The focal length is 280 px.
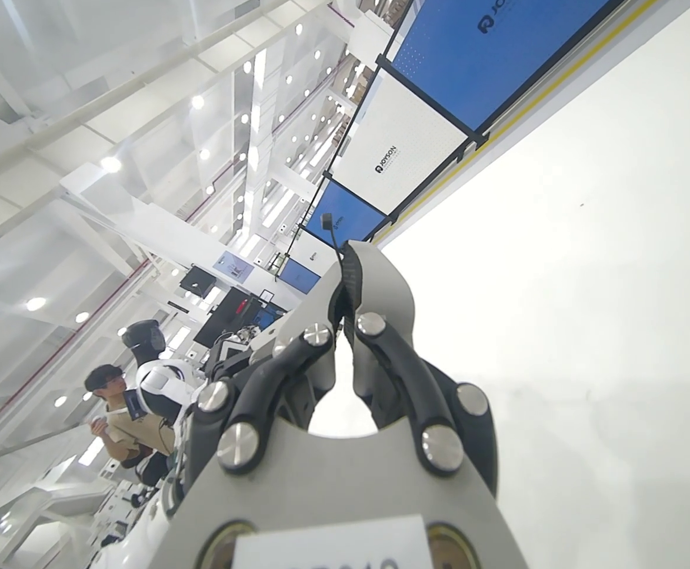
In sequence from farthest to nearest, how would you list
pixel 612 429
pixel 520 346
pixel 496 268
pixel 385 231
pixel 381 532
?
pixel 385 231, pixel 496 268, pixel 520 346, pixel 612 429, pixel 381 532

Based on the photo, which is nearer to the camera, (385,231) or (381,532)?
(381,532)

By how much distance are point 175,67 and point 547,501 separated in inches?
288.05

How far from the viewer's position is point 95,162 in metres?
4.381

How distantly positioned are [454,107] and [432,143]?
35.1cm

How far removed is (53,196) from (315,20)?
23.720ft

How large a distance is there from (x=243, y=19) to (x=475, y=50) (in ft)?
20.471

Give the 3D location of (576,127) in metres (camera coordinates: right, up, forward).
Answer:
(0.286, 0.194, 0.305)

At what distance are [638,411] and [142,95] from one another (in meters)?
6.964

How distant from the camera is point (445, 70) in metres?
1.827

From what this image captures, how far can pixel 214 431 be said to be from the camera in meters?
0.073

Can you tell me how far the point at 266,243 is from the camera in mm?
7216

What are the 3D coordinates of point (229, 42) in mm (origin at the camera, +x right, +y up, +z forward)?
(-2434, 5170, 5212)

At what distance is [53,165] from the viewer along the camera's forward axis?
416.5 cm

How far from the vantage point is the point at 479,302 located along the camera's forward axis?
0.995 feet

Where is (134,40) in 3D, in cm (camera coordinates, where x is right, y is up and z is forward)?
(-372.1, 432.8, 433.8)

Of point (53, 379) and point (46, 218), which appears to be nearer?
point (46, 218)

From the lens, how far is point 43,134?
13.139ft

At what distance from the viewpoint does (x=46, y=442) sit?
217.09 inches

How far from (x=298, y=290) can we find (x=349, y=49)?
6.596 meters

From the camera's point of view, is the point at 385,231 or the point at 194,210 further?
the point at 194,210

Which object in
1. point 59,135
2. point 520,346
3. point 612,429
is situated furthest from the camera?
point 59,135

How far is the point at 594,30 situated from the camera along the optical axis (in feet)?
4.584
